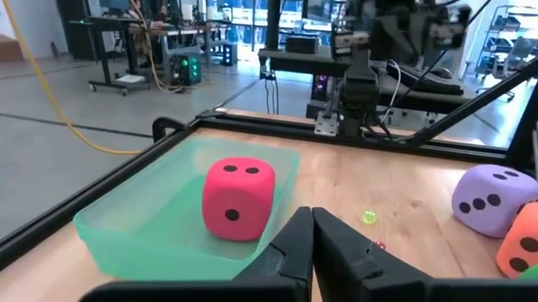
Would the red die @ <239, 184> have to shift right in the image to move horizontally toward the purple die @ <494, 189>?
A) no
B) yes
Answer: B
Would a block dropped immediately to the image-left of the purple die @ <494, 189> crowd the space between the purple die @ <494, 189> and the red die @ <239, 184>?
A) yes
B) no
Answer: A
